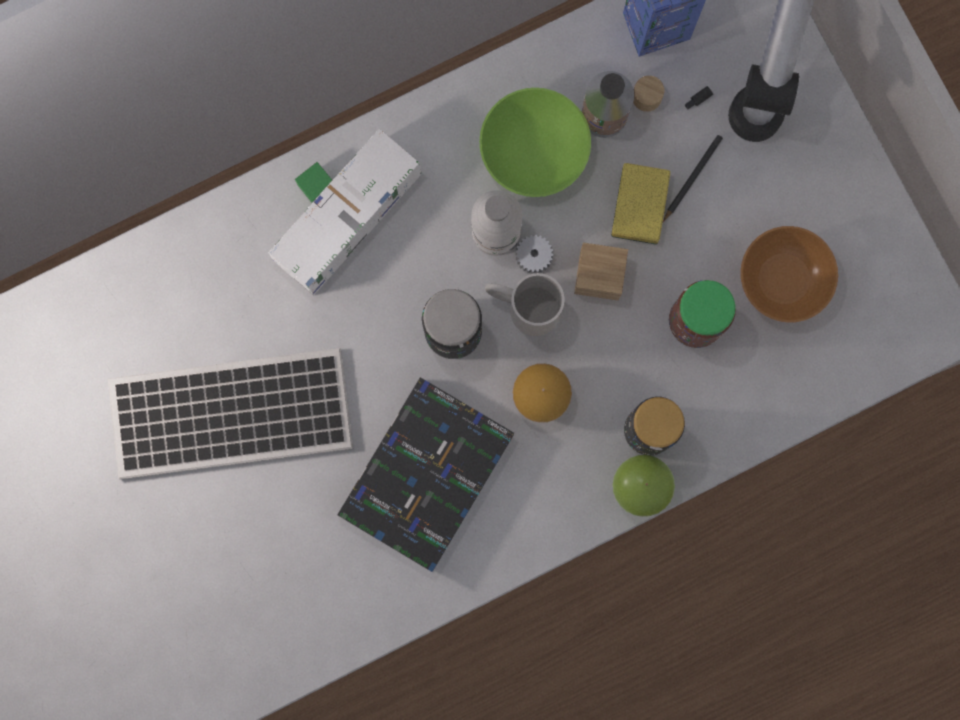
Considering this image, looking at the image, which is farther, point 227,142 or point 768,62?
point 227,142

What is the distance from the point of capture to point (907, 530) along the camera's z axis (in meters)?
3.160

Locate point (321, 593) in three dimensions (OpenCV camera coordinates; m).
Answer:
(-0.202, 0.297, 2.269)

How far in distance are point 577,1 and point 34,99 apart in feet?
3.861

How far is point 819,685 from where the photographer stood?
3130 mm

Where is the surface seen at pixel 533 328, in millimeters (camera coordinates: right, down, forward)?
(67, -39, 2235)

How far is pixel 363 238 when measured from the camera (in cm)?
231.5

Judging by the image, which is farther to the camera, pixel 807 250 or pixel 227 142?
pixel 227 142

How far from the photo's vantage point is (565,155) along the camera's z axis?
2.326 m

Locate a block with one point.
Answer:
(313, 181)

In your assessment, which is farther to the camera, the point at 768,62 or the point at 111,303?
the point at 111,303

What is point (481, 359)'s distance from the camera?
7.556 ft

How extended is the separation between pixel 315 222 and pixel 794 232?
613 millimetres

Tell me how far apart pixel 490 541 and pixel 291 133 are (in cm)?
119.5

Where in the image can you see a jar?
[452,323]

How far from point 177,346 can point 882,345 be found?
91.1 cm

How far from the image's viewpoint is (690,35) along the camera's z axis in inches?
91.72

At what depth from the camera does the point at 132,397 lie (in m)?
2.281

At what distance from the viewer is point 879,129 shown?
8.038 feet
